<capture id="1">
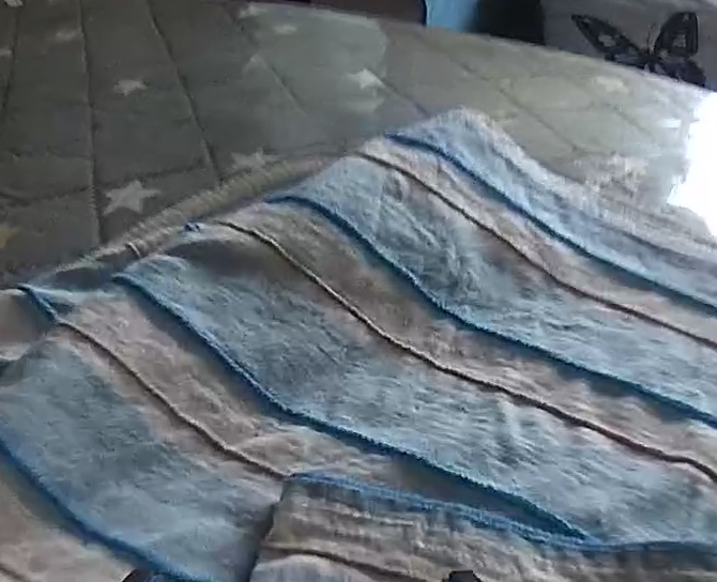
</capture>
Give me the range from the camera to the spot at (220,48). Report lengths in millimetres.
513
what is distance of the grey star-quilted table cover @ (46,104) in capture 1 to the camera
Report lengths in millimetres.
444
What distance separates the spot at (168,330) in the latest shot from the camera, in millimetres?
256
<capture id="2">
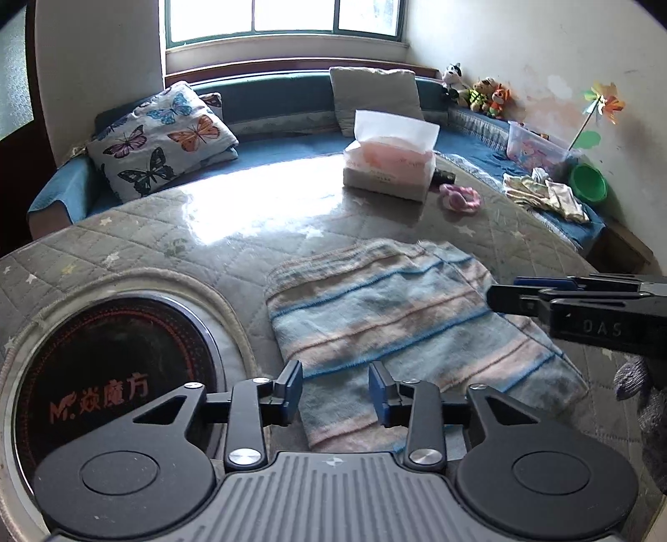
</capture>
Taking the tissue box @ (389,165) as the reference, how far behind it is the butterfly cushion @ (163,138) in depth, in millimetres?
686
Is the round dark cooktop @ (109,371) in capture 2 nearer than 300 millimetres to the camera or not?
yes
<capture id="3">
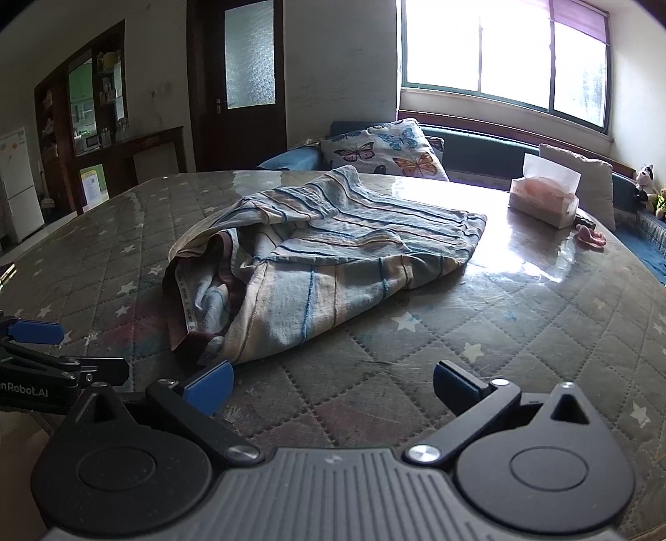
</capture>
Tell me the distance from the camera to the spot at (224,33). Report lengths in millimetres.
1850
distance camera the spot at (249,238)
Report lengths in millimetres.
328
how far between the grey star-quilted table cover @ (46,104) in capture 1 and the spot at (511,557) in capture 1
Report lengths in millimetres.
382
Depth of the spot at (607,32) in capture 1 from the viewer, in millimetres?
1295
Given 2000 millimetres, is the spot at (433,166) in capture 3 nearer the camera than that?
yes
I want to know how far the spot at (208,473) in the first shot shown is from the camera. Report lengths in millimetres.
221
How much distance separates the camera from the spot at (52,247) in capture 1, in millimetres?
316
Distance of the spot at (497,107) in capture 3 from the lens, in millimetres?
1976
